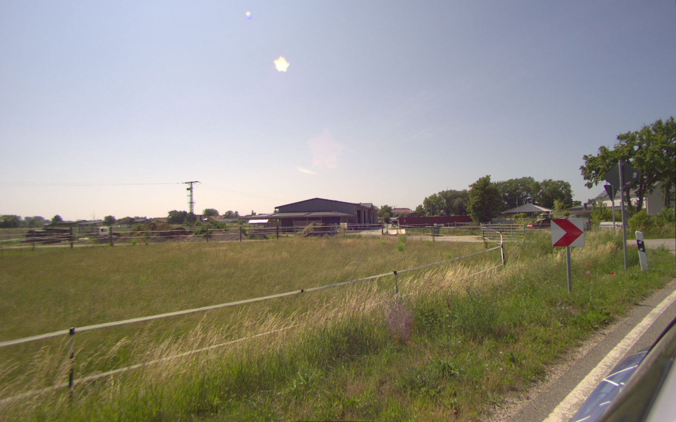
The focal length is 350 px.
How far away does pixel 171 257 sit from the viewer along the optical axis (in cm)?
2361

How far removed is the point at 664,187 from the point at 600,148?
1772 centimetres

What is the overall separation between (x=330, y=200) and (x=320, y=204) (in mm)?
2401

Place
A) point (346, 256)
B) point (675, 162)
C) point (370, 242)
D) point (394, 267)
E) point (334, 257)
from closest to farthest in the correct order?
point (394, 267) → point (334, 257) → point (346, 256) → point (370, 242) → point (675, 162)

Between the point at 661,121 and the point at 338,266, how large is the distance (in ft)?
230

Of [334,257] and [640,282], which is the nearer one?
[640,282]

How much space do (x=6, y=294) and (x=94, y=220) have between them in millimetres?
40063

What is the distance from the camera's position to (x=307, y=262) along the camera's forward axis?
19776 millimetres

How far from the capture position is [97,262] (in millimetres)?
22357

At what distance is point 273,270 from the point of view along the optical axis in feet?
53.3

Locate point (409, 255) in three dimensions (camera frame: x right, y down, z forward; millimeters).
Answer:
(4254, 2613, 19610)

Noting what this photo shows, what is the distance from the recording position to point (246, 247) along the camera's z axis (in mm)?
30163

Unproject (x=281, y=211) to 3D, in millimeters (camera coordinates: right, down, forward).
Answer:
(-11294, 928, 75436)

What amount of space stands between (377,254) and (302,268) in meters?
4.52

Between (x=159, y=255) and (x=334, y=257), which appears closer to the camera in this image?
(x=334, y=257)

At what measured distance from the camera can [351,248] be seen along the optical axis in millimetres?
25313

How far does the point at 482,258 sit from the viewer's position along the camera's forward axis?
1508cm

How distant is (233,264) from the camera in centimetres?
1946

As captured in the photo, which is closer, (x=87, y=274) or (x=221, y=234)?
(x=87, y=274)

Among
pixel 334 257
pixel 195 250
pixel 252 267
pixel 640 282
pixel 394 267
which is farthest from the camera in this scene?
pixel 195 250

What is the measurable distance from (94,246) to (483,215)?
5268 centimetres

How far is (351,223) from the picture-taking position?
68.0m

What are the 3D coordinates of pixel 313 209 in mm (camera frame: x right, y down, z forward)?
(-4194, 544, 73908)
